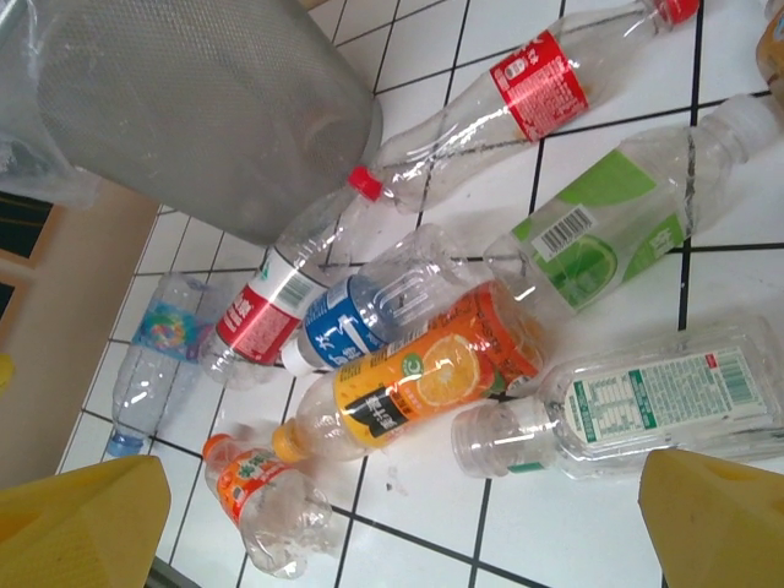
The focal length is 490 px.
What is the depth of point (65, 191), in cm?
36.6
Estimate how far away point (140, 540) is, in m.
0.085
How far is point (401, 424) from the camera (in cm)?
30.4
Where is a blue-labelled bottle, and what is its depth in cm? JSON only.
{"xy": [385, 303], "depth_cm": 33.2}
